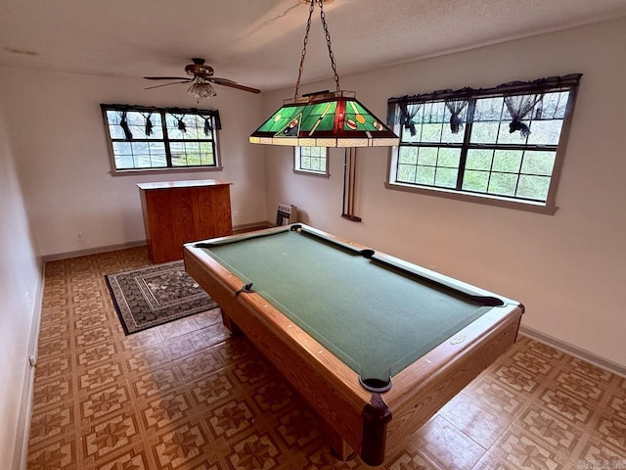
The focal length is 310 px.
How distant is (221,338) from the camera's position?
9.02 ft

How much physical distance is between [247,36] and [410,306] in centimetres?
250

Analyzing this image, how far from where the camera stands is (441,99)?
10.2ft

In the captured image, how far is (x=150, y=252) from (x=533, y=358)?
15.1ft

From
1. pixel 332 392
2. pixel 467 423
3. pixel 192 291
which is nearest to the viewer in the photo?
pixel 332 392

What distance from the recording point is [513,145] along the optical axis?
2773 millimetres

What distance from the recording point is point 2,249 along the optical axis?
7.61 ft

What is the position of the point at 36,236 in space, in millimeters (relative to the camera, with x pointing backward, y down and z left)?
(-4184, 20, 3720)

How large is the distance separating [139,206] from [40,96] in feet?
5.85

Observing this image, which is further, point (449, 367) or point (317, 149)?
point (317, 149)

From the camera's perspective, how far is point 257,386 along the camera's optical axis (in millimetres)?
2221

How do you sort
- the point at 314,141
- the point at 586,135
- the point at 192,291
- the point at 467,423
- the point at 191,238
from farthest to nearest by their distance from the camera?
the point at 191,238
the point at 192,291
the point at 586,135
the point at 467,423
the point at 314,141

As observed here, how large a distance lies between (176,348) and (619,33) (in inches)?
157

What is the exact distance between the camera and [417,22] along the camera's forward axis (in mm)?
2293

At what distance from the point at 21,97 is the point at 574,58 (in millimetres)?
5737

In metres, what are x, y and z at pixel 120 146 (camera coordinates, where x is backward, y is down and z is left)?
(-4.64, -1.32, 2.87)

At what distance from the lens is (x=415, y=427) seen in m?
1.19

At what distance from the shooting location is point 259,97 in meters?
5.68

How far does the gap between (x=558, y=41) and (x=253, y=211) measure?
4.99 meters

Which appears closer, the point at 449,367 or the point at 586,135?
the point at 449,367

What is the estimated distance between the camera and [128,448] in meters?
1.76

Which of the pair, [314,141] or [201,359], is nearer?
[314,141]

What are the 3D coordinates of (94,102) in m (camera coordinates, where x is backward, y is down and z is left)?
(-4.27, -1.82, 3.00)
